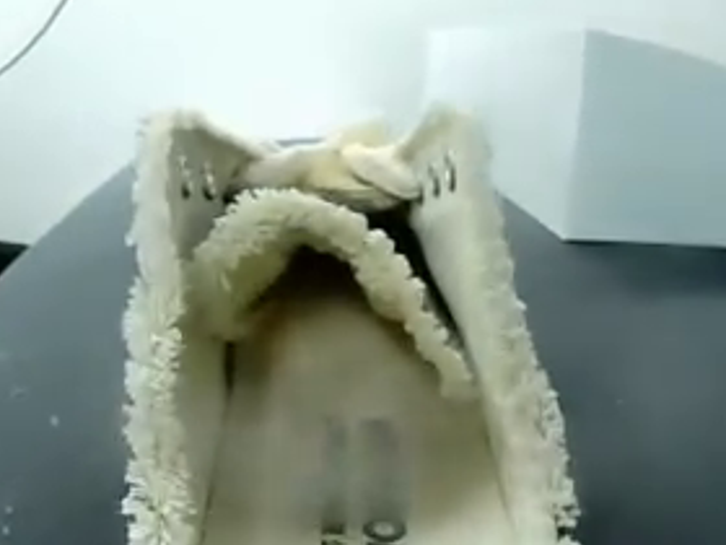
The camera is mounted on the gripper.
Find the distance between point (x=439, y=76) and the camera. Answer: 592 mm, roughly.
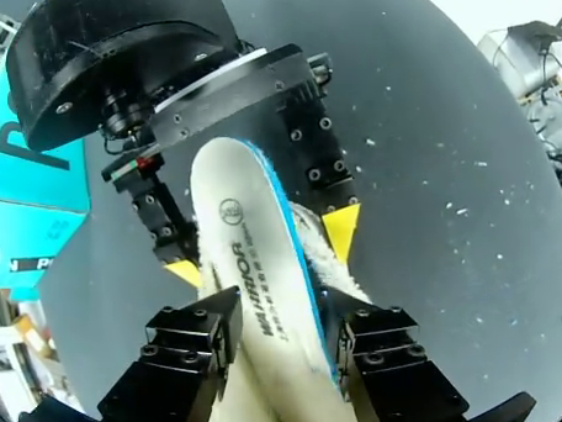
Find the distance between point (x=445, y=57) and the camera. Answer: 147 mm, roughly.
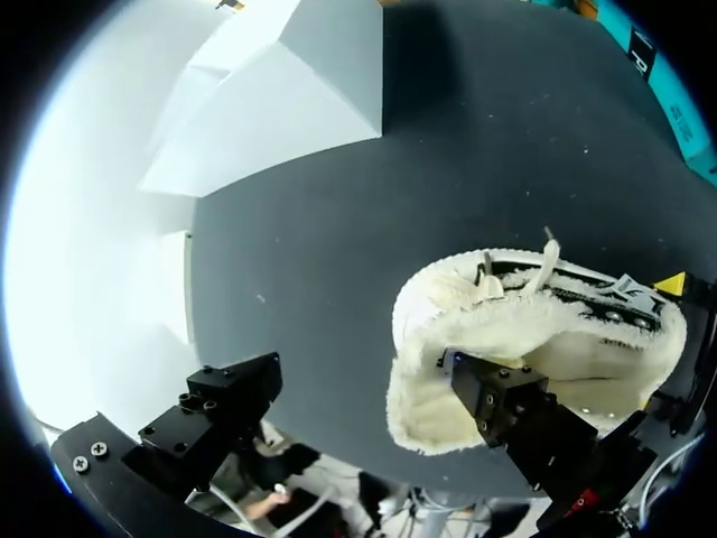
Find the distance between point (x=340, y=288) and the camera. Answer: 222 mm, roughly.
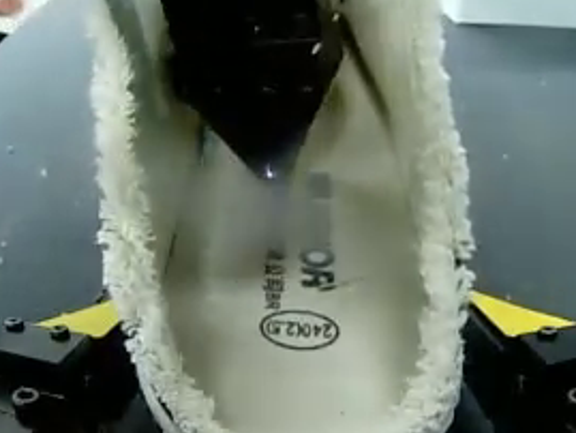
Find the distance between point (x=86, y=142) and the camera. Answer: 198 mm, roughly.
